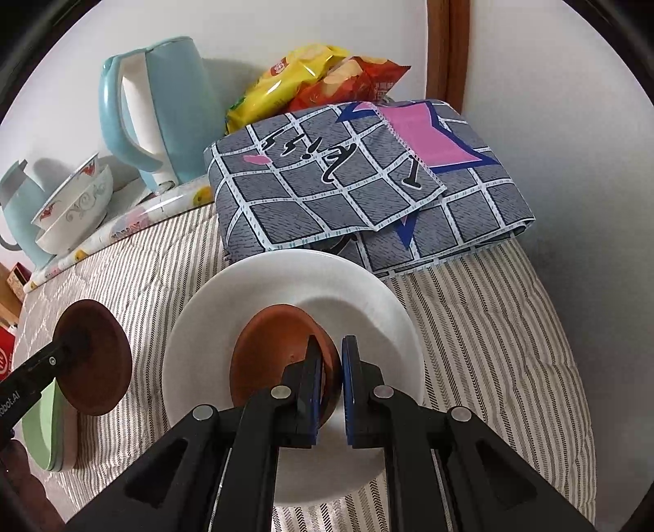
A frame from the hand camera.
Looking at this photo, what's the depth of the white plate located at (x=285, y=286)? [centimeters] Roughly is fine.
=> 13 cm
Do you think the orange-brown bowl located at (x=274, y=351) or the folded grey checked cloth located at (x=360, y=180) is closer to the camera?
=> the orange-brown bowl
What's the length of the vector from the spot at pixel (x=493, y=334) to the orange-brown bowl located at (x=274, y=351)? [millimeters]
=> 148 mm
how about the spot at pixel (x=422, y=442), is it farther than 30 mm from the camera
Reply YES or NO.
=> YES
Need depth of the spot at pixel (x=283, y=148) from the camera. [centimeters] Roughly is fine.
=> 20 cm
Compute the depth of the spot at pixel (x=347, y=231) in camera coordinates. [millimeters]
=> 154 mm
